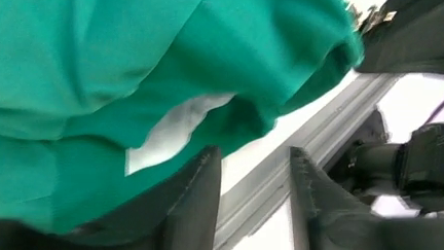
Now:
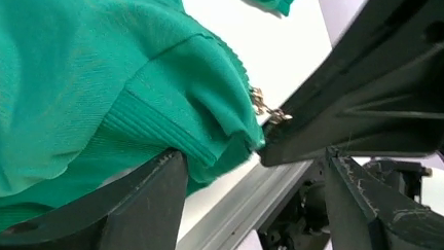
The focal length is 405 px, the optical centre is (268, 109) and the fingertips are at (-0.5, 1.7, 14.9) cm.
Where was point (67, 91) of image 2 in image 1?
[142, 2]
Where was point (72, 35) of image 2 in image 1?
out of view
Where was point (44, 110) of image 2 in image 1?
[118, 23]
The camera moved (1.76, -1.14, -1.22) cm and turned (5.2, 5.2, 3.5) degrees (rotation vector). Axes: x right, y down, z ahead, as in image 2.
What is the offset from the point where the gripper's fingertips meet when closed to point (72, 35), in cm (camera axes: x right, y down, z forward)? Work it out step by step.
Match in image 1: out of view, so can't triangulate
Depth ≈ 14.0 cm
Right of the camera = (x − centre x) × depth ÷ focal length = (72 − 268) × 14.0 ÷ 405 = -6.8 cm
Down from the camera = (y − centre y) × depth ÷ focal length = (35 − 109) × 14.0 ÷ 405 = -2.6 cm
Offset = (right, down, depth) − fingertips = (-6.8, -2.6, 14.0) − (-0.5, 1.7, 14.9) = (-6.3, -4.3, -0.9) cm
Between the fingers? no
